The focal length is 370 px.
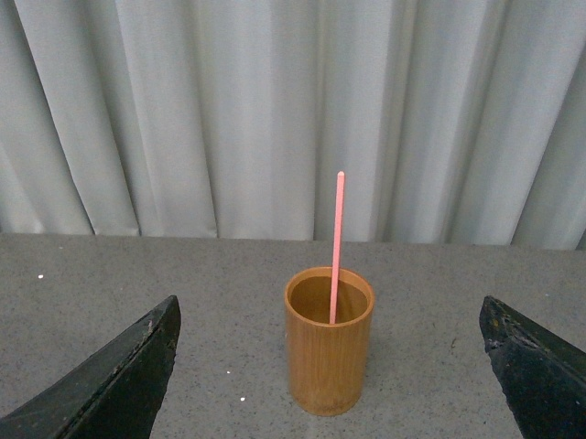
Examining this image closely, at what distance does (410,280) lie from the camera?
0.55 m

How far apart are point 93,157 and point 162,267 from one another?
0.20 m

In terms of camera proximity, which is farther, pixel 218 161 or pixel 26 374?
pixel 218 161

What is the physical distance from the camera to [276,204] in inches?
23.86

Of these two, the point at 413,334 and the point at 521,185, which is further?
the point at 521,185

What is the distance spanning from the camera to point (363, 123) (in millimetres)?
547

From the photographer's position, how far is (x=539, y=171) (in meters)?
0.60

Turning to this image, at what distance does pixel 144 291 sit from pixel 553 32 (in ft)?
2.19

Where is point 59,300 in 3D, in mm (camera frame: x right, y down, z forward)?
(-331, 108, 510)

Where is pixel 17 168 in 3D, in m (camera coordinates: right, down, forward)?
(-0.448, -0.090, 0.586)

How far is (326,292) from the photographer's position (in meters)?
0.37

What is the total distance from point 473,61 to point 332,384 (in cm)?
45.7

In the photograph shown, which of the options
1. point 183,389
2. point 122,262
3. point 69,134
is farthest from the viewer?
point 122,262

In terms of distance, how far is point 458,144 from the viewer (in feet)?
1.83

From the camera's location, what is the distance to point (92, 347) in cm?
44.1

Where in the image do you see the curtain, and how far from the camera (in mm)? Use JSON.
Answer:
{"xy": [276, 110], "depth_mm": 521}

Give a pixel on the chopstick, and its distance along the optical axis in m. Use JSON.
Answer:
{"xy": [336, 245], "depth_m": 0.359}

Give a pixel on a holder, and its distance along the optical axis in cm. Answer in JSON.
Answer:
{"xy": [329, 341], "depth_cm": 31.1}

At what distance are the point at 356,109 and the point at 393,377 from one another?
0.37m

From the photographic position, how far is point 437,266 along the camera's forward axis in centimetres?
57.9
